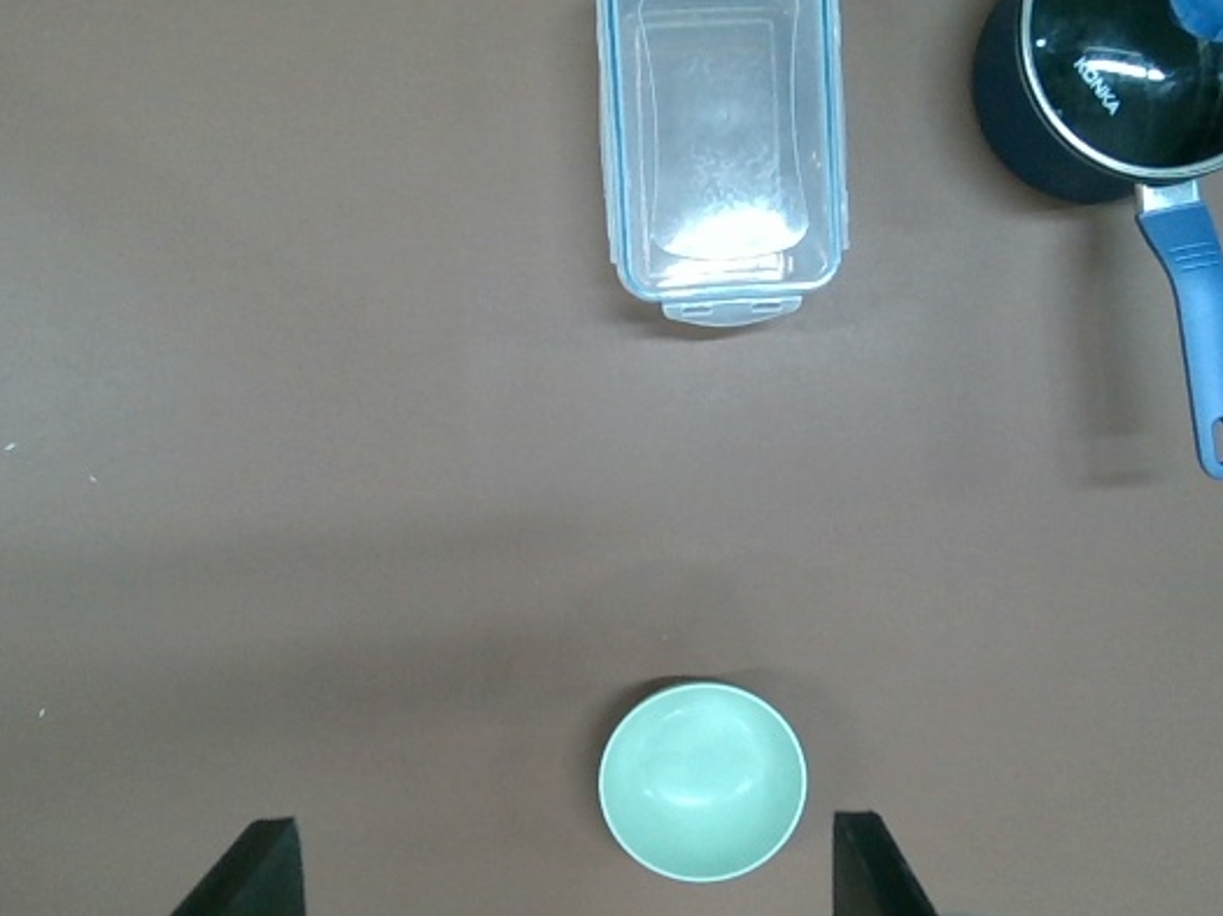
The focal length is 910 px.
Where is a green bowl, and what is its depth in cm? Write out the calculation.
Pixel: (702, 765)
Opposite edges: (632, 853), (774, 712)
Apparent span = √((774 - 632)² + (853 - 712)²) = 200 px
Real span ≈ 13.4 cm
Depth = focal length × real span / apparent span = 910 × 13.4 / 200 = 61.0 cm
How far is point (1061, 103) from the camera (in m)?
0.519
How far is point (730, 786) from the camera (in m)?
0.628
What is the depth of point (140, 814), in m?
0.638
